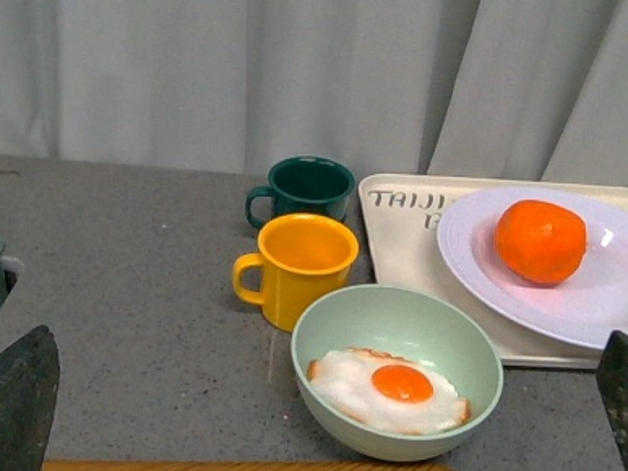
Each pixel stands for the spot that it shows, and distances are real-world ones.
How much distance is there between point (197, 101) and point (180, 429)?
363 mm

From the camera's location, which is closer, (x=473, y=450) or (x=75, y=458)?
(x=75, y=458)

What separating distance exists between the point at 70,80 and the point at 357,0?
11.90 inches

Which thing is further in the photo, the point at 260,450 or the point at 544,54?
the point at 544,54

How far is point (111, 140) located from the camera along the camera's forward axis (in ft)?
2.272

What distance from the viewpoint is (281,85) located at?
661 millimetres

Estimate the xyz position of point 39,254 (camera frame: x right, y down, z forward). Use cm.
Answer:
(-24.6, 1.7, 56.4)

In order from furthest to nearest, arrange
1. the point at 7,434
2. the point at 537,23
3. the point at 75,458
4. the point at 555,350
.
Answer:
the point at 537,23
the point at 555,350
the point at 75,458
the point at 7,434

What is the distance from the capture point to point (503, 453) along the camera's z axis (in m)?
0.430

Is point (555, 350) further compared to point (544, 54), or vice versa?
point (544, 54)

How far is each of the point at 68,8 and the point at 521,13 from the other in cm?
42.8

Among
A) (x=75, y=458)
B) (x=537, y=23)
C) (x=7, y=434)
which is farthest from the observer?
(x=537, y=23)

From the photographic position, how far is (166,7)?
605mm

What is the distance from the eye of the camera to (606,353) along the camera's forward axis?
0.333 ft

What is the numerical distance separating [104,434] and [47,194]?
331mm

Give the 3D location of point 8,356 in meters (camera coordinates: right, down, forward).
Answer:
(-0.041, 0.016, 0.085)

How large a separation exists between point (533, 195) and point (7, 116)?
563mm

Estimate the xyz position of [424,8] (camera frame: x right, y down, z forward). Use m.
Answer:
(0.101, -0.208, 0.603)

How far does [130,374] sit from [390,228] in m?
0.301

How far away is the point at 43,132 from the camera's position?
69.8 cm

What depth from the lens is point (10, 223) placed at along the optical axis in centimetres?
59.9

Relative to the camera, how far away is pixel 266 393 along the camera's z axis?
44.9 cm

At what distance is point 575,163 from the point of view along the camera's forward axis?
0.704 m
